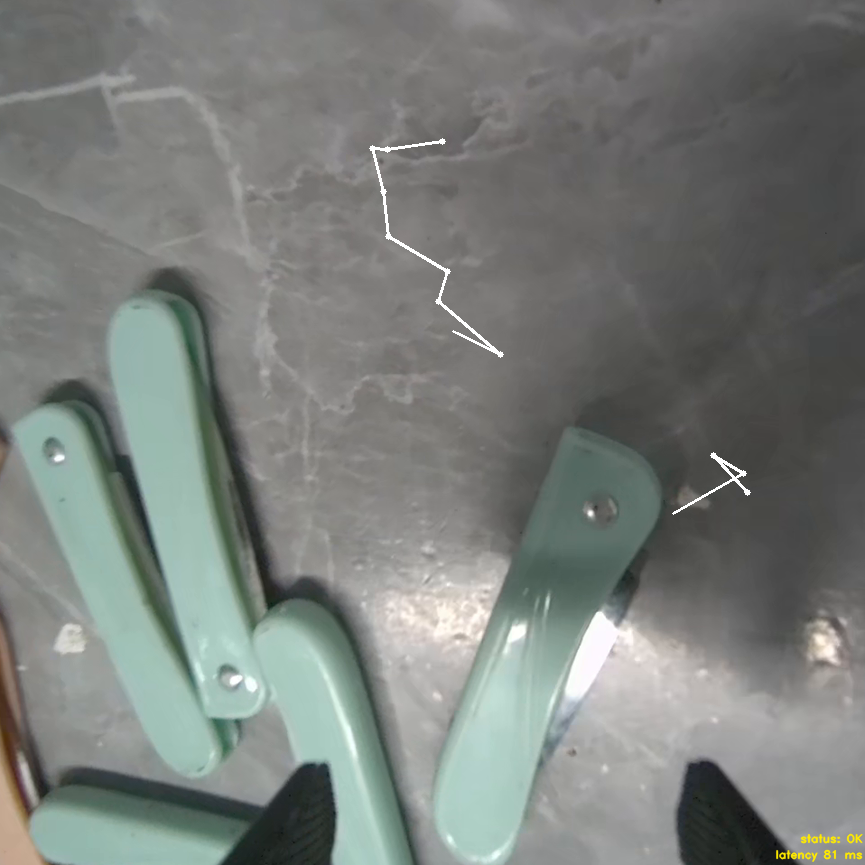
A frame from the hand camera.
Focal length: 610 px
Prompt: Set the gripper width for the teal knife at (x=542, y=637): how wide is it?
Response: ~2.4cm

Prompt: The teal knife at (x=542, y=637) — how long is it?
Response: ~9.8cm

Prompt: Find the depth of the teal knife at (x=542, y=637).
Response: ~12.5cm

